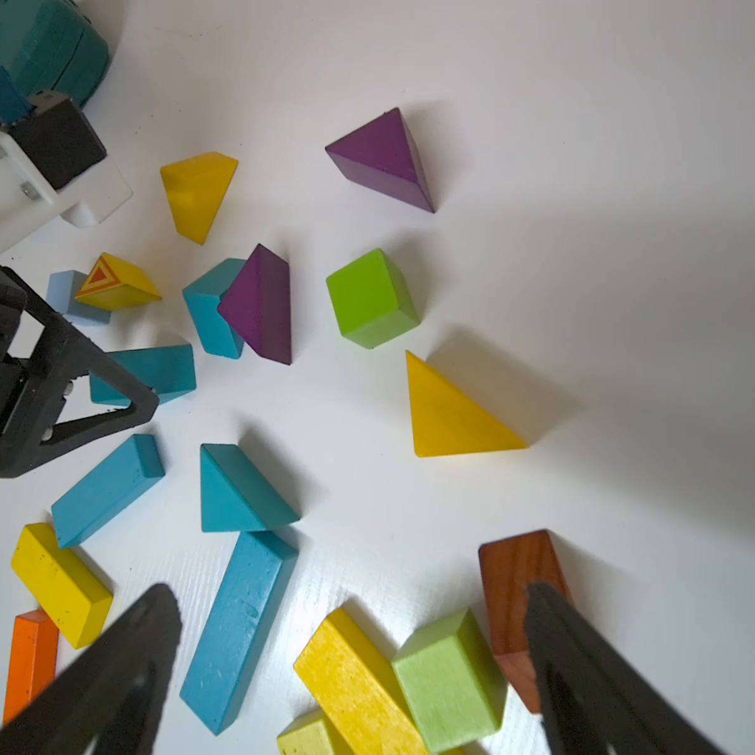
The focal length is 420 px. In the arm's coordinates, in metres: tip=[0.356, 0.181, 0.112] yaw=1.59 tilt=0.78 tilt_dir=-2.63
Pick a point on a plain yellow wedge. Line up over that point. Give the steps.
Plain yellow wedge: at (455, 412)
Going straight down, the gripper lands at: (445, 540)
Error right in the picture ≈ 0.012 m
Error up in the picture ≈ 0.049 m
Picture right, in the arm's axes = (cos(yaw), sin(yaw)) = (cos(1.59), sin(1.59)) = (-0.019, 1.000)
Picture up, in the arm's axes = (-sin(yaw), cos(yaw)) = (-1.000, -0.019)
Move = error right × picture right + error up × picture up = 0.012 × (-0.019, 1.000) + 0.049 × (-1.000, -0.019) = (-0.049, 0.011) m
New position = tip + move = (0.356, 0.181) + (-0.049, 0.011) = (0.307, 0.192) m
Distance to move = √((-0.049)² + 0.011²) = 0.050 m
Already lined up (within 0.02 m)? 0.050 ≥ 0.02, so no
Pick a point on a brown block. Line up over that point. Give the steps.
Brown block: at (511, 587)
Going straight down, the gripper lands at: (445, 540)
Error right in the picture ≈ 0.028 m
Error up in the picture ≈ -0.013 m
Picture right, in the arm's axes = (cos(yaw), sin(yaw)) = (cos(1.59), sin(1.59)) = (-0.019, 1.000)
Picture up, in the arm's axes = (-sin(yaw), cos(yaw)) = (-1.000, -0.019)
Move = error right × picture right + error up × picture up = 0.028 × (-0.019, 1.000) + (-0.013) × (-1.000, -0.019) = (0.012, 0.028) m
New position = tip + move = (0.356, 0.181) + (0.012, 0.028) = (0.368, 0.209) m
Distance to move = √(0.012² + 0.028²) = 0.030 m
Already lined up (within 0.02 m)? 0.030 ≥ 0.02, so no
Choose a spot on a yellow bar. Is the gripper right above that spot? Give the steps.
Yellow bar: at (351, 681)
Going straight down, the gripper lands at: (445, 540)
Error right in the picture ≈ -0.041 m
Error up in the picture ≈ -0.056 m
Picture right, in the arm's axes = (cos(yaw), sin(yaw)) = (cos(1.59), sin(1.59)) = (-0.019, 1.000)
Picture up, in the arm's axes = (-sin(yaw), cos(yaw)) = (-1.000, -0.019)
Move = error right × picture right + error up × picture up = -0.041 × (-0.019, 1.000) + (-0.056) × (-1.000, -0.019) = (0.057, -0.040) m
New position = tip + move = (0.356, 0.181) + (0.057, -0.040) = (0.413, 0.141) m
Distance to move = √(0.057² + (-0.040)²) = 0.070 m
Lined up (within 0.02 m)? 0.070 ≥ 0.02, so no
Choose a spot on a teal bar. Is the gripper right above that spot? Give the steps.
Teal bar: at (240, 628)
Going straight down, the gripper lands at: (445, 540)
Error right in the picture ≈ -0.101 m
Error up in the picture ≈ -0.045 m
Picture right, in the arm's axes = (cos(yaw), sin(yaw)) = (cos(1.59), sin(1.59)) = (-0.019, 1.000)
Picture up, in the arm's axes = (-sin(yaw), cos(yaw)) = (-1.000, -0.019)
Move = error right × picture right + error up × picture up = -0.101 × (-0.019, 1.000) + (-0.045) × (-1.000, -0.019) = (0.047, -0.100) m
New position = tip + move = (0.356, 0.181) + (0.047, -0.100) = (0.403, 0.081) m
Distance to move = √(0.047² + (-0.100)²) = 0.110 m
Lined up (within 0.02 m)? 0.110 ≥ 0.02, so no
